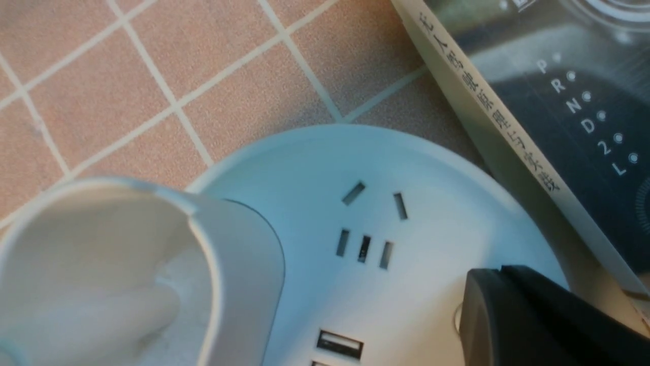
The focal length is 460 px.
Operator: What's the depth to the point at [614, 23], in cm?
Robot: 13.3 cm.
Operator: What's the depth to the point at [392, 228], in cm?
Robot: 14.5 cm.
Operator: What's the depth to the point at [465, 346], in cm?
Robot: 11.6 cm.
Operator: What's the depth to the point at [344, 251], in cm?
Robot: 14.6 cm.
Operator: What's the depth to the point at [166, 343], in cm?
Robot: 14.5 cm.
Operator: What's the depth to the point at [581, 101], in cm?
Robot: 13.3 cm.
